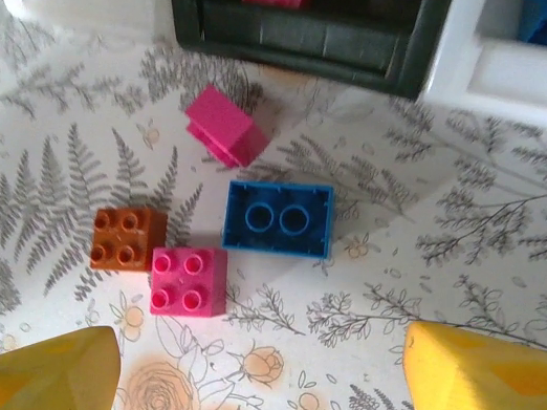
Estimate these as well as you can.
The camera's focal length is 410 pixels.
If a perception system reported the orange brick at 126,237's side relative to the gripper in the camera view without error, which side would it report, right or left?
left

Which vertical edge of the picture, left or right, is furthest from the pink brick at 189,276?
right

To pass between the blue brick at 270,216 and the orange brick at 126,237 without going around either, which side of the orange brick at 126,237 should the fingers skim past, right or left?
right

